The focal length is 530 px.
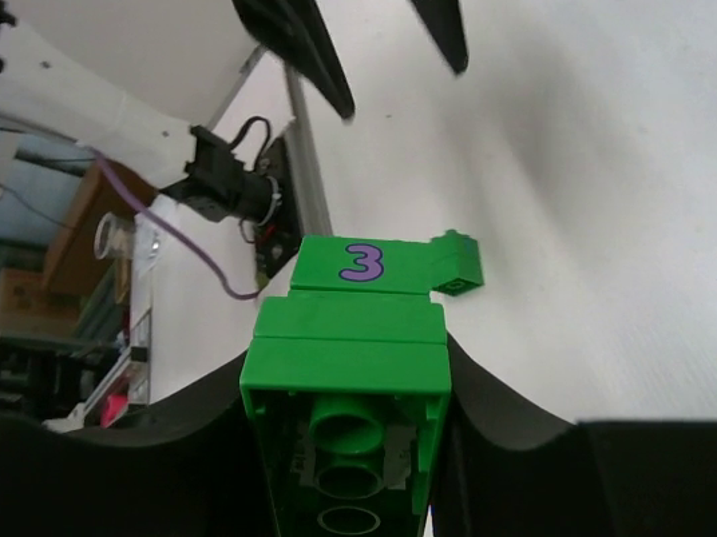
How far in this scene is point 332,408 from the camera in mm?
85

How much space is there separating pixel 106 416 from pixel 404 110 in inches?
34.15

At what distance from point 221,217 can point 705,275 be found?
0.506 metres

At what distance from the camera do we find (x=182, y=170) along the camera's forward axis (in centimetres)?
56.4

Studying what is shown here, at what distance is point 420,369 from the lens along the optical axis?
83 mm

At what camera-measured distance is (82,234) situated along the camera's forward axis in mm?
4006

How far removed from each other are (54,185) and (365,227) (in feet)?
14.024

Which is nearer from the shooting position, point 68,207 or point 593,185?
point 593,185

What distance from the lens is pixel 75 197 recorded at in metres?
4.098

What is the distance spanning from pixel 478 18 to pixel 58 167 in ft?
13.828

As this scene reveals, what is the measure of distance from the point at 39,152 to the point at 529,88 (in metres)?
4.215

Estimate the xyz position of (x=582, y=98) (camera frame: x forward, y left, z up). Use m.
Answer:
(0.369, -0.162, 0.123)

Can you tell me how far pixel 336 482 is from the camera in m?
0.102

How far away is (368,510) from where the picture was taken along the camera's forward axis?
10.8 centimetres

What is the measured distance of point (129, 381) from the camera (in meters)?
0.992

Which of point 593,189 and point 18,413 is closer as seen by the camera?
point 593,189

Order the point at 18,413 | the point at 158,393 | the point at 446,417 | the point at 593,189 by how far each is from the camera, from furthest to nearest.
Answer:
the point at 18,413, the point at 158,393, the point at 593,189, the point at 446,417

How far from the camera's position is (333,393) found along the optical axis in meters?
0.087

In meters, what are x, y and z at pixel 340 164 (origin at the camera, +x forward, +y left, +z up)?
(0.602, 0.020, 0.119)

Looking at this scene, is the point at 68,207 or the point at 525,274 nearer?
the point at 525,274

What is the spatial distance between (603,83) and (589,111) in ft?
0.070

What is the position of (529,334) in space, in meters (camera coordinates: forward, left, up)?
(0.362, -0.120, -0.046)

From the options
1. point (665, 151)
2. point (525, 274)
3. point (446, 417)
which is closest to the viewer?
point (446, 417)
